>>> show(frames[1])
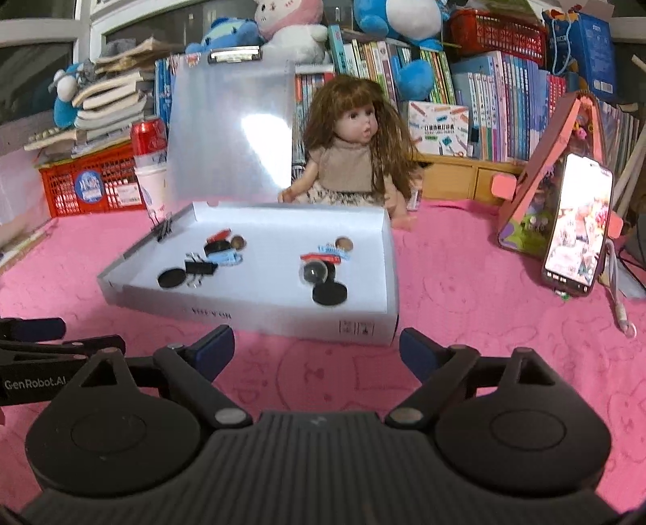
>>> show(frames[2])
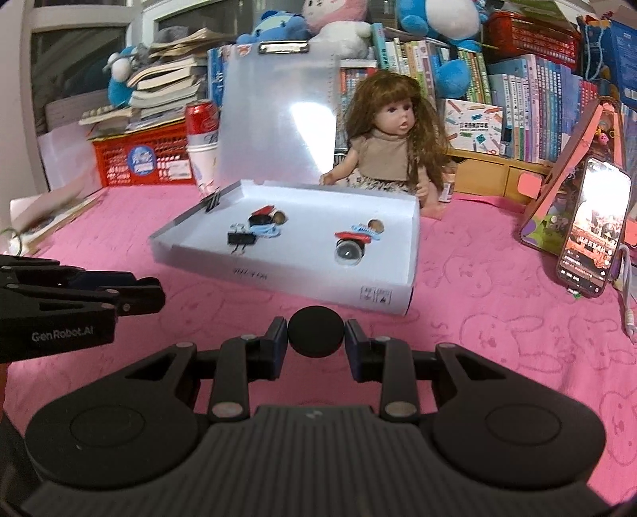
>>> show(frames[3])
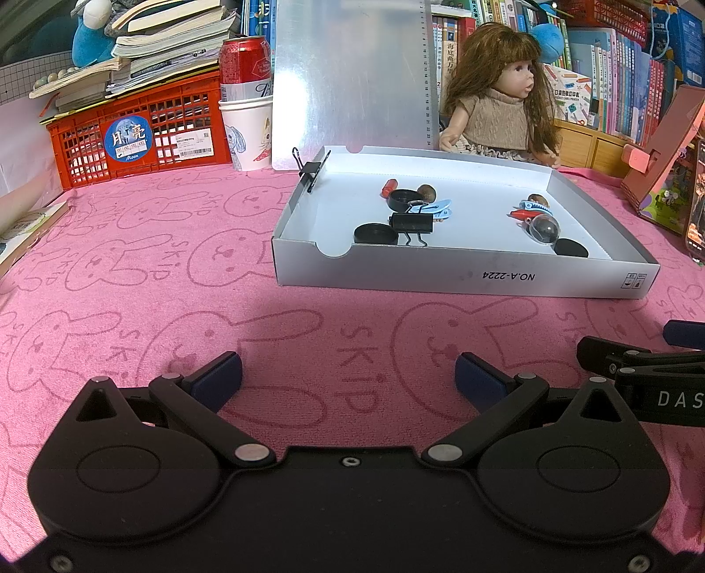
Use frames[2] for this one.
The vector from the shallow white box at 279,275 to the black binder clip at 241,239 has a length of four inches.
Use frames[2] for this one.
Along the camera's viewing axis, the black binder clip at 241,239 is fourteen inches out.
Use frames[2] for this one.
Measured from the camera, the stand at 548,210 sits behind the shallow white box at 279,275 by two inches.
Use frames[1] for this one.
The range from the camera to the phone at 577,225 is ten inches.
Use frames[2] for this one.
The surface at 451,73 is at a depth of seventeen inches.
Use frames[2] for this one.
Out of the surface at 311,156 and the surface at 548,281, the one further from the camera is the surface at 311,156.
